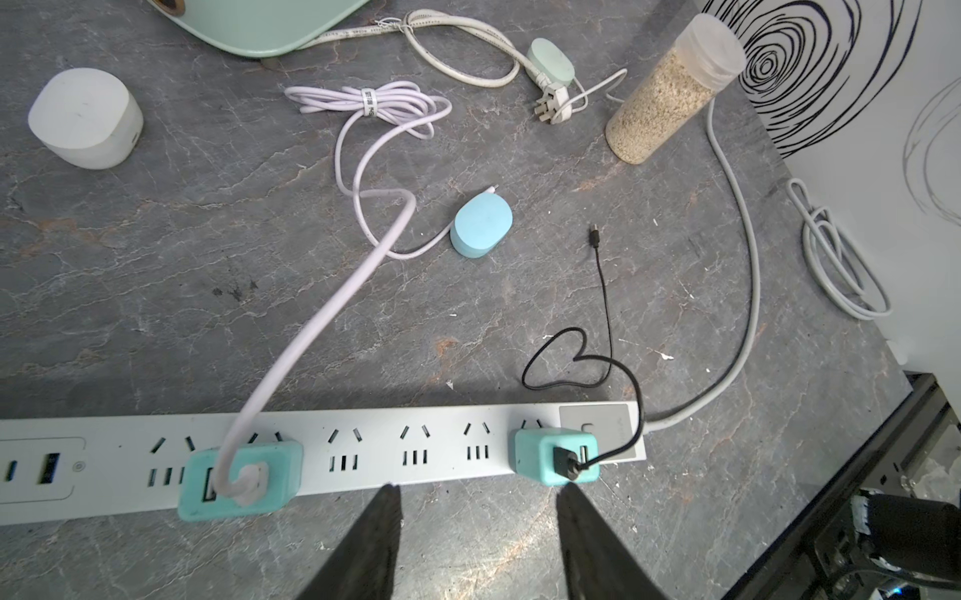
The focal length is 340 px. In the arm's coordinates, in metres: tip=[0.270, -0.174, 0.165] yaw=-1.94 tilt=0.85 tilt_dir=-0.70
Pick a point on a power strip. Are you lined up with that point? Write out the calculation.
Power strip: at (363, 446)
Spot straight below the gripper: (407, 455)
Error right in the picture: about -0.026 m
Error up in the picture: about 0.006 m
Picture right, in the arm's axes = (cos(yaw), sin(yaw)) = (cos(-1.94), sin(-1.94)) = (-0.361, -0.933)
Picture up, in the arm's axes = (-sin(yaw), cos(yaw)) = (0.933, -0.361)
Move = error right * picture right + error up * picture up = -0.026 * (-0.361, -0.933) + 0.006 * (0.933, -0.361) = (0.015, 0.022) m
New position = tip + move = (0.270, -0.174) + (0.015, 0.022) = (0.285, -0.152) m
Distance to move = sqrt(0.015^2 + 0.022^2) = 0.027 m
Lined up (within 0.02 m)? 0.027 >= 0.02, so no
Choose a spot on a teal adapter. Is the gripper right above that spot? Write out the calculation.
Teal adapter: at (285, 474)
Spot straight below the gripper: (407, 455)
Error right in the picture: about -0.062 m
Error up in the picture: about -0.003 m
Picture right, in the arm's axes = (cos(yaw), sin(yaw)) = (cos(-1.94), sin(-1.94)) = (-0.361, -0.933)
Picture up, in the arm's axes = (-sin(yaw), cos(yaw)) = (0.933, -0.361)
Move = error right * picture right + error up * picture up = -0.062 * (-0.361, -0.933) + (-0.003) * (0.933, -0.361) = (0.020, 0.059) m
New position = tip + move = (0.270, -0.174) + (0.020, 0.059) = (0.290, -0.115) m
Distance to move = sqrt(0.020^2 + 0.059^2) = 0.062 m
Lined up (within 0.02 m)? 0.062 >= 0.02, so no
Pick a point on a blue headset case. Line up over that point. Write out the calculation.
Blue headset case: at (480, 227)
Spot straight below the gripper: (407, 455)
Error right in the picture: about 0.053 m
Error up in the picture: about 0.165 m
Picture right, in the arm's axes = (cos(yaw), sin(yaw)) = (cos(-1.94), sin(-1.94)) = (-0.361, -0.933)
Picture up, in the arm's axes = (-sin(yaw), cos(yaw)) = (0.933, -0.361)
Move = error right * picture right + error up * picture up = 0.053 * (-0.361, -0.933) + 0.165 * (0.933, -0.361) = (0.135, -0.109) m
New position = tip + move = (0.270, -0.174) + (0.135, -0.109) = (0.405, -0.283) m
Distance to move = sqrt(0.135^2 + (-0.109)^2) = 0.174 m
Already lined up (within 0.02 m)? 0.174 >= 0.02, so no
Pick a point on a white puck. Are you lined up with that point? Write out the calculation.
White puck: at (85, 121)
Spot straight below the gripper: (407, 455)
Error right in the picture: about -0.208 m
Error up in the picture: about 0.186 m
Picture right, in the arm's axes = (cos(yaw), sin(yaw)) = (cos(-1.94), sin(-1.94)) = (-0.361, -0.933)
Picture up, in the arm's axes = (-sin(yaw), cos(yaw)) = (0.933, -0.361)
Move = error right * picture right + error up * picture up = -0.208 * (-0.361, -0.933) + 0.186 * (0.933, -0.361) = (0.249, 0.127) m
New position = tip + move = (0.270, -0.174) + (0.249, 0.127) = (0.519, -0.047) m
Distance to move = sqrt(0.249^2 + 0.127^2) = 0.280 m
Lined up (within 0.02 m)? 0.280 >= 0.02, so no
